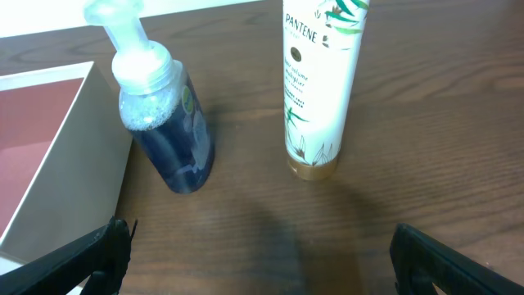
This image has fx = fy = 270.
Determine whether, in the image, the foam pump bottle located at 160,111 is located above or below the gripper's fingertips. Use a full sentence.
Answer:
In the image, the foam pump bottle located at 160,111 is above the gripper's fingertips.
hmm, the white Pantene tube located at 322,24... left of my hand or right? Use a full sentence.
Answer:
From the hand's current position, the white Pantene tube located at 322,24 is to the right.
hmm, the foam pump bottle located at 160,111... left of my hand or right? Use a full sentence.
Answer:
From the hand's current position, the foam pump bottle located at 160,111 is to the left.
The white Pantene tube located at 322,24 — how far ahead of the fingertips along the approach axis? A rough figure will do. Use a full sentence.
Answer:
The approach depth from the fingertips to the white Pantene tube located at 322,24 is about 8 cm.
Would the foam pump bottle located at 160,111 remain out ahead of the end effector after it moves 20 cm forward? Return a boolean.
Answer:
False
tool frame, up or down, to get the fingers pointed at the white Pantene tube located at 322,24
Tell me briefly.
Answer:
Move up.
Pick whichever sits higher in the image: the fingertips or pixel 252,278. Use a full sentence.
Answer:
The fingertips are higher in the image.
